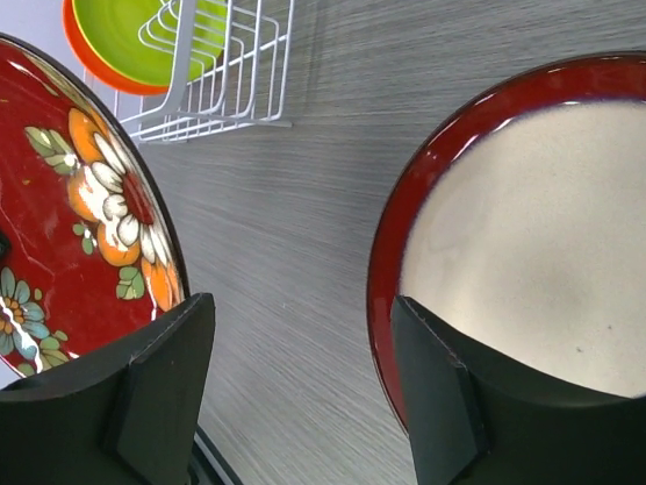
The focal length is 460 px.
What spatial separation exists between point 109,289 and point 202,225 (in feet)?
1.119

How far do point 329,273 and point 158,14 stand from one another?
31.9 centimetres

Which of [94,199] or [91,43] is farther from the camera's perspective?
[91,43]

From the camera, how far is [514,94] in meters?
0.209

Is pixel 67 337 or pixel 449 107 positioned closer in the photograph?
pixel 67 337

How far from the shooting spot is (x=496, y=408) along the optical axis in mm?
68

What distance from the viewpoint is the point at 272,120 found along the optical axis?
0.403 metres

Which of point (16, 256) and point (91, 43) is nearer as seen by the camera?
point (16, 256)

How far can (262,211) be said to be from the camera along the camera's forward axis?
16.18 inches

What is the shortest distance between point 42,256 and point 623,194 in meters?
0.239

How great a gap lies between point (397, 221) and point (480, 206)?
0.156ft

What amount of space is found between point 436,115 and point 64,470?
254 mm

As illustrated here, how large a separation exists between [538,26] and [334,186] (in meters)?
0.161

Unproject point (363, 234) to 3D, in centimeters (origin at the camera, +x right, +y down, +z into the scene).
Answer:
(2.7, -0.5, 30.8)

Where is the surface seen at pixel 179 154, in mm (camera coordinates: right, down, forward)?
(-183, -113, 577)

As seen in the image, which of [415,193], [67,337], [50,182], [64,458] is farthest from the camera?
[415,193]

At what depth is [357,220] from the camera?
1.026ft

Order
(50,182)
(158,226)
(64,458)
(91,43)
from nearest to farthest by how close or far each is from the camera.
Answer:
(64,458) → (158,226) → (50,182) → (91,43)

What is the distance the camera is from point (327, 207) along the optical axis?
340mm

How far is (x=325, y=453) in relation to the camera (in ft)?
1.053

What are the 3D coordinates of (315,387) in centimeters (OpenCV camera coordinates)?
(-0.6, 10.7, 33.4)

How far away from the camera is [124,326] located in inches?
6.84

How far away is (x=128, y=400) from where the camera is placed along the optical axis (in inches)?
3.11
